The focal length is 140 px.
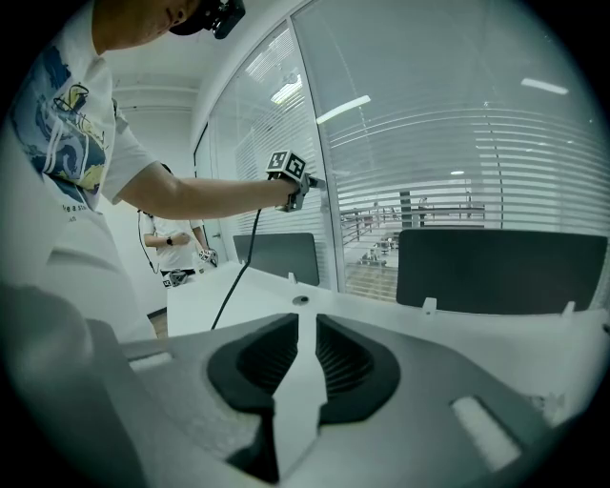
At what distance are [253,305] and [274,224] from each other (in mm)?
391

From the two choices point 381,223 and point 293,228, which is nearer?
point 381,223

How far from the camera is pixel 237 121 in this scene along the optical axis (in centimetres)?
75.1

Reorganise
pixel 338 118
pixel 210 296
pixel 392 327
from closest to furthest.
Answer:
pixel 392 327 < pixel 338 118 < pixel 210 296

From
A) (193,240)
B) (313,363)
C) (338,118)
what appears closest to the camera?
(313,363)

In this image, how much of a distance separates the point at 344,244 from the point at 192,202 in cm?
45.6

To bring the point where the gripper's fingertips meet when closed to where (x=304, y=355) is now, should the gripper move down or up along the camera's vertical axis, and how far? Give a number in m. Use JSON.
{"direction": "down", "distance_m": 0.219}

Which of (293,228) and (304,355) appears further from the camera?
(293,228)

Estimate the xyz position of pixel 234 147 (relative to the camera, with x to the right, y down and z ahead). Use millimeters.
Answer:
(-484, -649, 823)

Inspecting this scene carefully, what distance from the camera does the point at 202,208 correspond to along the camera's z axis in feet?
0.817

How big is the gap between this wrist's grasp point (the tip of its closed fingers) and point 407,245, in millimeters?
365

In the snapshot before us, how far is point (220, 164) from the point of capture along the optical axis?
1.011 m

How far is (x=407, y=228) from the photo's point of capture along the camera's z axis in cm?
34.3

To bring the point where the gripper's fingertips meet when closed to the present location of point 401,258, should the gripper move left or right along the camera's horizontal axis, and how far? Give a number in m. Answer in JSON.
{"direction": "right", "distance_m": 0.273}

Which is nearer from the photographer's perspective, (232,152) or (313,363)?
(313,363)

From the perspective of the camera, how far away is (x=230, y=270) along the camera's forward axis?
994 mm

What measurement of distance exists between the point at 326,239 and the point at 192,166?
243.7 centimetres

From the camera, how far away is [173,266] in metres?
0.909

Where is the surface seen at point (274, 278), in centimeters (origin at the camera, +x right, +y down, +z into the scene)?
(-16.6, 19.8, 75.5)

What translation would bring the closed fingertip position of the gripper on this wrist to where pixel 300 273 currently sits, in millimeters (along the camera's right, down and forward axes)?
(-16, 87, 535)

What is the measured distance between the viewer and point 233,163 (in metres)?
0.863

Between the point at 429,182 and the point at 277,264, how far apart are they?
70.4 cm

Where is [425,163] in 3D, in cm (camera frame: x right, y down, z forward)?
(31.8, -20.9, 28.9)

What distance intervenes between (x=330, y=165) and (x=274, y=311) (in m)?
0.557

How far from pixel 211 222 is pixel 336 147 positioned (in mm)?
1557

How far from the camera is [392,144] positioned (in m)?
0.330

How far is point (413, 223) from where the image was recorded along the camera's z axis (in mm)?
345
